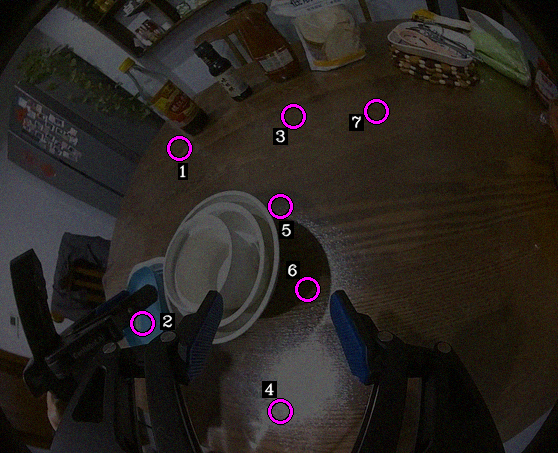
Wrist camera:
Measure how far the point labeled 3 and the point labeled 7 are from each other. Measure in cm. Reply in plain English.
The distance of the point labeled 3 from the point labeled 7 is about 12.4 cm.
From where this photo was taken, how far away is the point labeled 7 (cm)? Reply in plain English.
Measured from the camera, the point labeled 7 is 22.1 cm away.
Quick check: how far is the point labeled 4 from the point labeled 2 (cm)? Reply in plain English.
The distance from the point labeled 4 to the point labeled 2 is 25.3 cm.
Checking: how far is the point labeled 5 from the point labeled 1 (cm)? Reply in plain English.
Going straight from the point labeled 5 to the point labeled 1 covers 34.8 cm.
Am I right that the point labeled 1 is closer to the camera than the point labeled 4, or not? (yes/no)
No
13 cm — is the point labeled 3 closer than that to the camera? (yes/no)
No
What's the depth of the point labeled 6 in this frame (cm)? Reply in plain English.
The distance from the camera to the point labeled 6 is 19.6 cm.
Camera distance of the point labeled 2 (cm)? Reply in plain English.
Relative to the camera, the point labeled 2 sits at a depth of 28.0 cm.
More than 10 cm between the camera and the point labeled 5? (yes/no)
Yes
